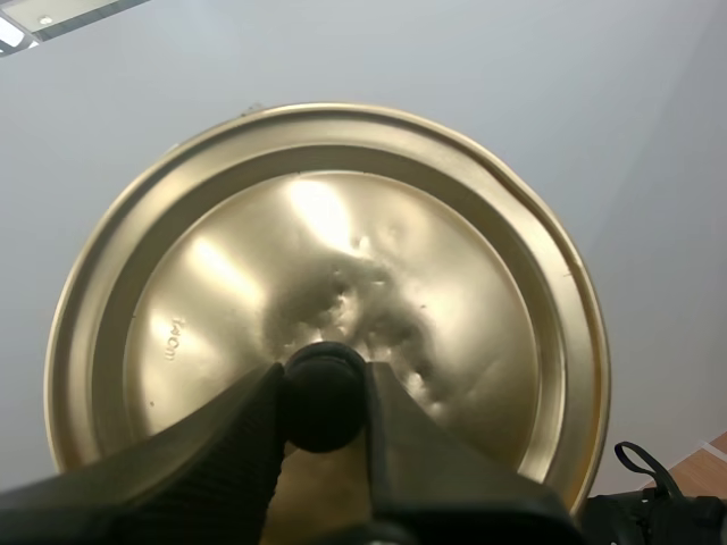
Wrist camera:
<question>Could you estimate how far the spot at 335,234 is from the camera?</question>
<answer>14.6 cm</answer>
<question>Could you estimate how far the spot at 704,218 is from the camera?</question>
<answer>57.1 cm</answer>
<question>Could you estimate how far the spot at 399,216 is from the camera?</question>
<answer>14.9 cm</answer>
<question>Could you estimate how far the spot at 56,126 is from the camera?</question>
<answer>39.2 cm</answer>
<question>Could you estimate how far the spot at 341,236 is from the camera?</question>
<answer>14.6 cm</answer>
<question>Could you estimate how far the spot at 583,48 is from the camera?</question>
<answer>49.1 cm</answer>
